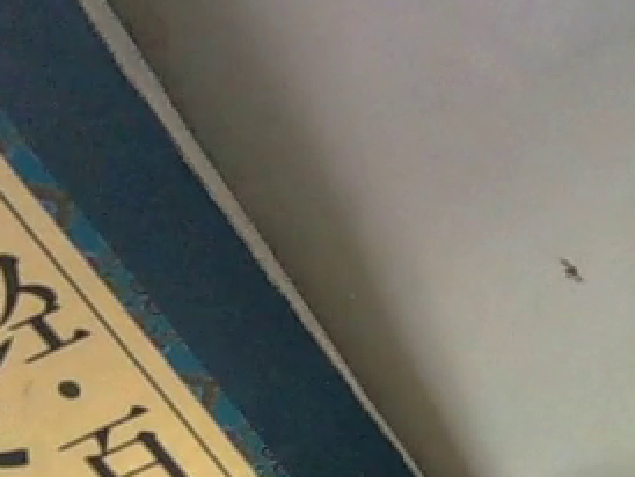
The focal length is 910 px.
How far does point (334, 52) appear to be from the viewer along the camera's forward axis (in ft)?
0.239

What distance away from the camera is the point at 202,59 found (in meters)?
0.078

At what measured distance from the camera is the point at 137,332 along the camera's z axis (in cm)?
8.5

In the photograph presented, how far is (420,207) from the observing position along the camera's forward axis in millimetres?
77

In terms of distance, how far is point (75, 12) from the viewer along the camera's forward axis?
0.072m

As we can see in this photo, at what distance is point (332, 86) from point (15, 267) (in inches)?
1.26

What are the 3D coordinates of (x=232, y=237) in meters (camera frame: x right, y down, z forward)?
(-0.007, 0.000, 0.081)

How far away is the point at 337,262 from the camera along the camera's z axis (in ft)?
0.274

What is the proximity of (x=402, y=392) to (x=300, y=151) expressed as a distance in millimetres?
26

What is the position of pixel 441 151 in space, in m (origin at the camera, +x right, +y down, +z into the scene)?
(0.010, -0.007, 0.074)

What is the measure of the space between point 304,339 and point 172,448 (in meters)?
0.017

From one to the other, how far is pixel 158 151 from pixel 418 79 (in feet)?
0.074

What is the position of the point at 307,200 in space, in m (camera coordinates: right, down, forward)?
(-0.001, -0.003, 0.081)

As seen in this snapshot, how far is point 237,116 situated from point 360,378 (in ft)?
0.091

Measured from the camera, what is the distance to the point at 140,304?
84mm

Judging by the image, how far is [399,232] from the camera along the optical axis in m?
0.079

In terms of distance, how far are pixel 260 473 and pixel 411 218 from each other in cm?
3.0

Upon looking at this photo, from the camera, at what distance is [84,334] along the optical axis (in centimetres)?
8.5
